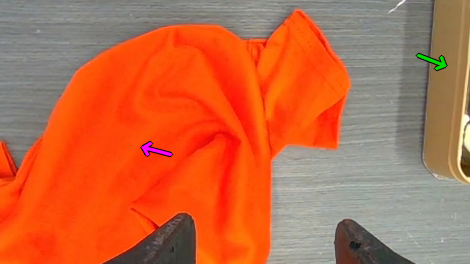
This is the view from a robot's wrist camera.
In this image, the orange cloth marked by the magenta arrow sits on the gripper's left.
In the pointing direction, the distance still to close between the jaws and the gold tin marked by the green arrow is 0.20 m.
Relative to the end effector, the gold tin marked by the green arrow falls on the right.
